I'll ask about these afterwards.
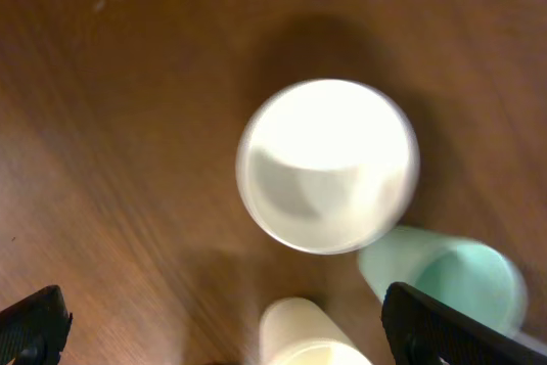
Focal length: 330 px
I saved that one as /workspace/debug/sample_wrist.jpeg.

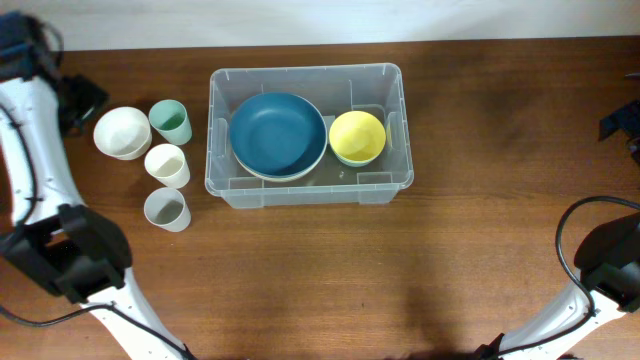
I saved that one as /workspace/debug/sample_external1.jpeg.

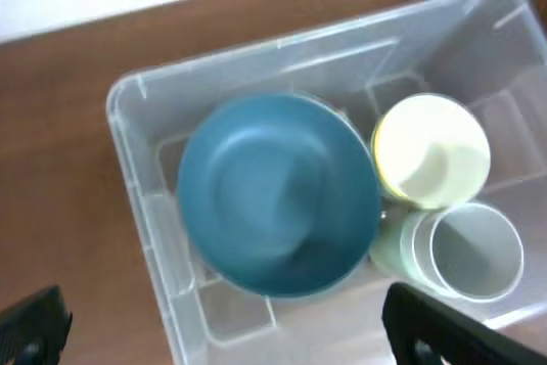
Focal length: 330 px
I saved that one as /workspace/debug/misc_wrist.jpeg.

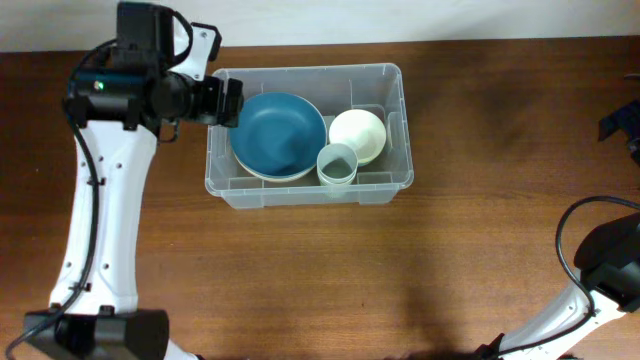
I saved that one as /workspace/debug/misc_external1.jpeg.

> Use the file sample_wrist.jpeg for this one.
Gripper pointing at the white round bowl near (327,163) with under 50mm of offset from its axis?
No
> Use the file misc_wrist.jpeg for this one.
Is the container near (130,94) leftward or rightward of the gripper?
left
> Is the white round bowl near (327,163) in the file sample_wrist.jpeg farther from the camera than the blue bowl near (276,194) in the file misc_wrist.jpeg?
No
